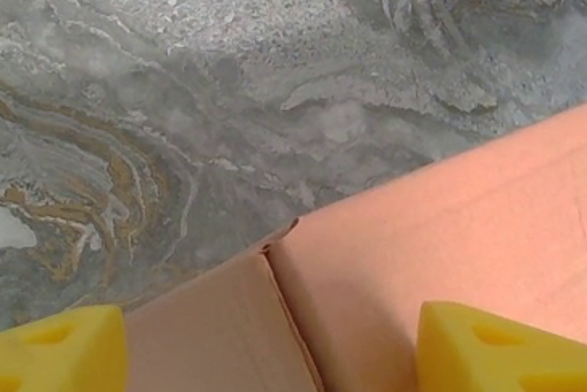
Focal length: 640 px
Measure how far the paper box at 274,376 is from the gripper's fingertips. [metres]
The paper box at 274,376 is 0.009 metres away.
